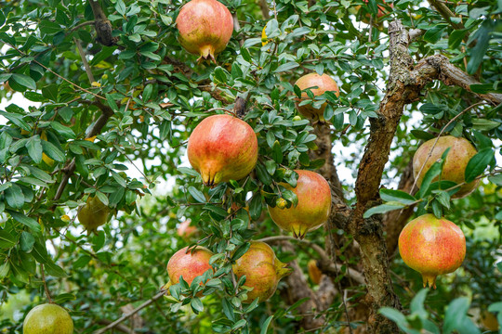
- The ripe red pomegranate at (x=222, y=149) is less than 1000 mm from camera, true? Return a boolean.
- true
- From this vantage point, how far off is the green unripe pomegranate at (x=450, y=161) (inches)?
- 39.0 in
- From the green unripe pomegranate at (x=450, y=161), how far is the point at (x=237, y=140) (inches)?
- 12.6 in
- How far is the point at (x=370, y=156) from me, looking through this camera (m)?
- 1.060 m
